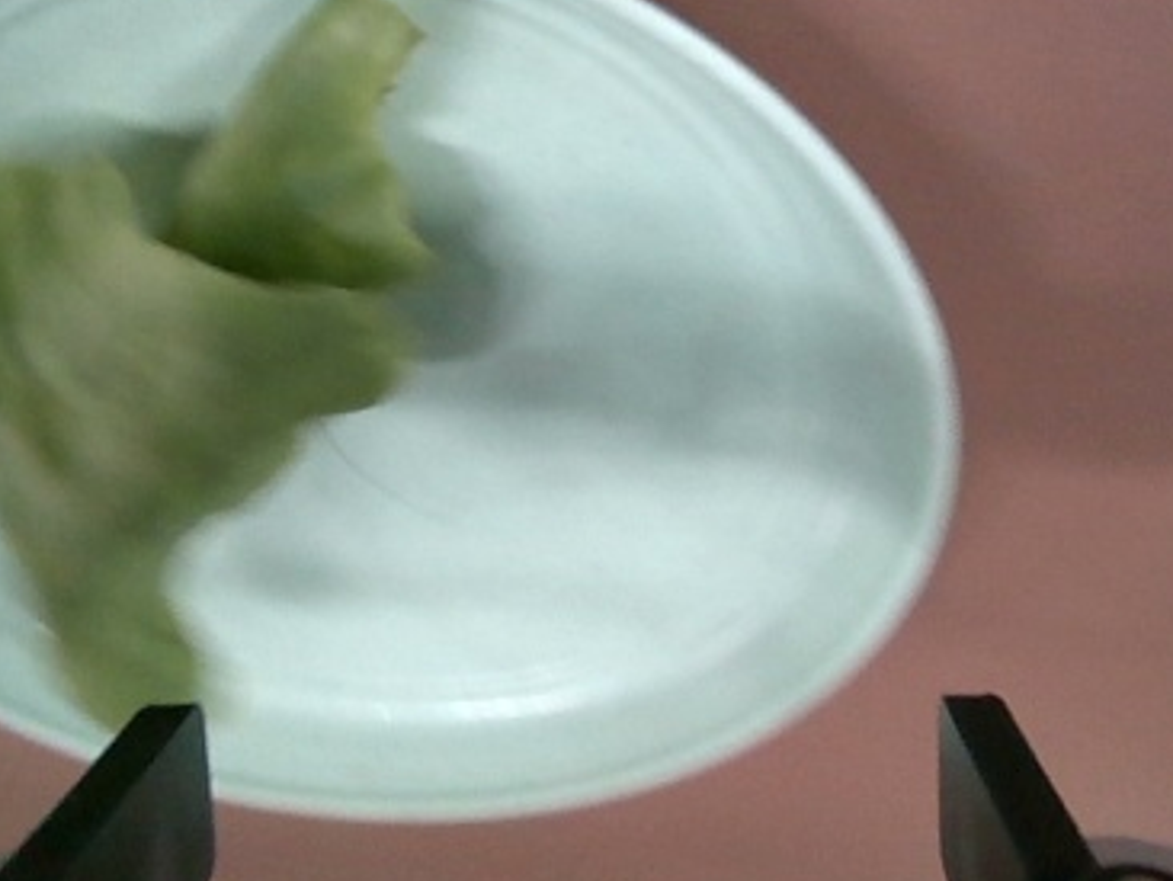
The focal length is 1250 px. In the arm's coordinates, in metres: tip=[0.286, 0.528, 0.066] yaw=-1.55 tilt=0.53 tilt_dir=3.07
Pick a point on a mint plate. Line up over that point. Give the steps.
Mint plate: at (690, 546)
Going straight down, the gripper lands at: (611, 408)
Gap right in the picture ≈ 0.014 m
Gap up in the picture ≈ -0.029 m
Picture right, in the arm's axes = (cos(yaw), sin(yaw)) = (cos(-1.55), sin(-1.55)) = (0.021, -1.000)
Picture up, in the arm's axes = (-sin(yaw), cos(yaw)) = (1.000, 0.021)
Move = gap right · picture right + gap up · picture up = 0.014 · (0.021, -1.000) + (-0.029) · (1.000, 0.021) = (-0.029, -0.015) m
New position = tip + move = (0.286, 0.528) + (-0.029, -0.015) = (0.257, 0.513) m
Length of the move = √((-0.029)² + (-0.015)²) = 0.033 m
Lined up before moving (within 0.02 m)? 0.033 ≥ 0.02, so no
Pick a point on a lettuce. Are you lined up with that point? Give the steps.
Lettuce: at (155, 344)
Going straight down, the gripper lands at: (611, 408)
Gap right in the picture ≈ -0.063 m
Gap up in the picture ≈ 0.029 m
Picture right, in the arm's axes = (cos(yaw), sin(yaw)) = (cos(-1.55), sin(-1.55)) = (0.021, -1.000)
Picture up, in the arm's axes = (-sin(yaw), cos(yaw)) = (1.000, 0.021)
Move = gap right · picture right + gap up · picture up = -0.063 · (0.021, -1.000) + 0.029 · (1.000, 0.021) = (0.028, 0.064) m
New position = tip + move = (0.286, 0.528) + (0.028, 0.064) = (0.314, 0.592) m
Length of the move = √(0.028² + 0.064²) = 0.070 m
Lined up (within 0.02 m)? 0.070 ≥ 0.02, so no
